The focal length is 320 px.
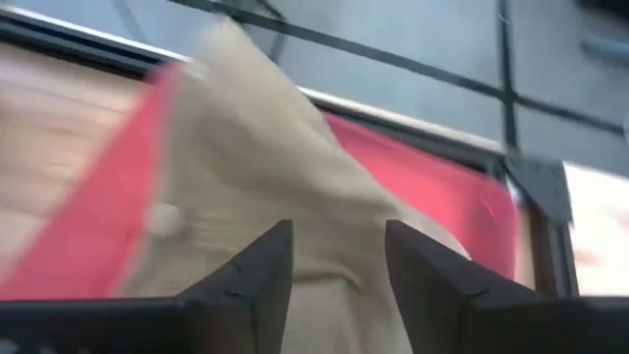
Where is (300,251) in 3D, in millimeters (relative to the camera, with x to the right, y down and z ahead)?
(-8, 44, 192)

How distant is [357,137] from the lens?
24.2cm

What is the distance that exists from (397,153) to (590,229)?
19.5 centimetres

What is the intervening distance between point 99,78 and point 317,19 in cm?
147.8

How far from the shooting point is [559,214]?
0.860 ft

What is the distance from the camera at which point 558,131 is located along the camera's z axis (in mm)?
1503

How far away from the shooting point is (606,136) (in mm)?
1544

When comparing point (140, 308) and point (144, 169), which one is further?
point (144, 169)

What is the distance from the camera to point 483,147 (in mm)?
281

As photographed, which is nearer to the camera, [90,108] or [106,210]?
[106,210]

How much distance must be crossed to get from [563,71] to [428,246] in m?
2.160

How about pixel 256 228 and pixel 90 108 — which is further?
pixel 90 108

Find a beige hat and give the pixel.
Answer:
[266, 168]

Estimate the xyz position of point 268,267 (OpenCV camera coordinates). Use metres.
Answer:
(-0.010, 0.019, 0.069)

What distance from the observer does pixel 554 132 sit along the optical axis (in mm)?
1499

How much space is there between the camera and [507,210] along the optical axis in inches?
8.70

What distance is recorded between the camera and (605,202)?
0.984 ft

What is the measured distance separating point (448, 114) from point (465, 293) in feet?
5.001
